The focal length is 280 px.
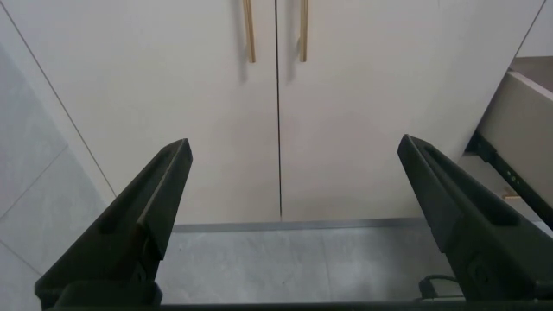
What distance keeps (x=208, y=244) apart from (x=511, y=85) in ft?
2.551

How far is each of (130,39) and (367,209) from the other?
0.615 meters

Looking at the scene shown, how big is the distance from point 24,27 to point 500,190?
0.978m

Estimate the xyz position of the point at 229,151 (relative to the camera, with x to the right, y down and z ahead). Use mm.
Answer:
(-91, -16, 562)

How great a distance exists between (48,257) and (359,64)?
0.659 meters

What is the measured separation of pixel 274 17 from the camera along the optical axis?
40.1cm

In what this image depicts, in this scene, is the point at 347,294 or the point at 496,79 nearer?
the point at 496,79

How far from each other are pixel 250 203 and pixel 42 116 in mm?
439

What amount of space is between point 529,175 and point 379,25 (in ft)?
1.161

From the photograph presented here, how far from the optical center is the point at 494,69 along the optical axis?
466 millimetres

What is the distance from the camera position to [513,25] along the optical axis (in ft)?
1.377

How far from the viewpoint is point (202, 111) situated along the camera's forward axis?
0.500m

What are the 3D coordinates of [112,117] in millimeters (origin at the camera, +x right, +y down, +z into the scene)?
(-295, -76, 504)

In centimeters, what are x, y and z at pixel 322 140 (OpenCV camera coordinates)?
(9.5, -3.8, 55.2)

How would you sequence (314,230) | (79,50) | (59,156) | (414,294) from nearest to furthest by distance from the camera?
(79,50)
(59,156)
(414,294)
(314,230)

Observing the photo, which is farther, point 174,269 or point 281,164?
point 174,269

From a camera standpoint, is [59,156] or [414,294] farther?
[414,294]

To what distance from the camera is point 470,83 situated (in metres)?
0.481

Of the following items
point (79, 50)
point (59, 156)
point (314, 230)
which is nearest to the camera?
point (79, 50)

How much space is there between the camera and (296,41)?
425 mm

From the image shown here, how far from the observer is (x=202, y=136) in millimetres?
534

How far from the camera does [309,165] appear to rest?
594 mm

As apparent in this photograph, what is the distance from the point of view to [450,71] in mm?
465
